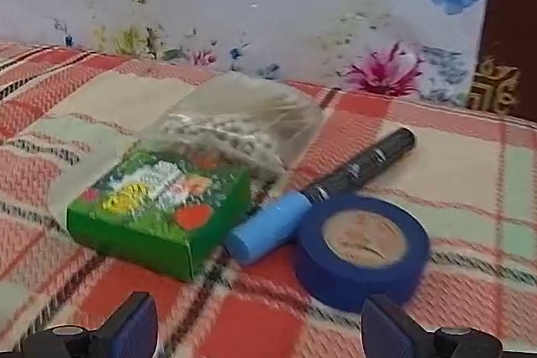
If this photo were printed and then turned round through a half circle, which side would the blue tape roll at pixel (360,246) be on, left or right? left
After the blue tape roll and the blue cap at pixel (275,222) trade places, the blue tape roll ends up on which side of where it started in the image, left or right? left
Starting at the middle of the photo, does the path to the green flowered box at pixel (161,211) head towards or away from the right border? away from
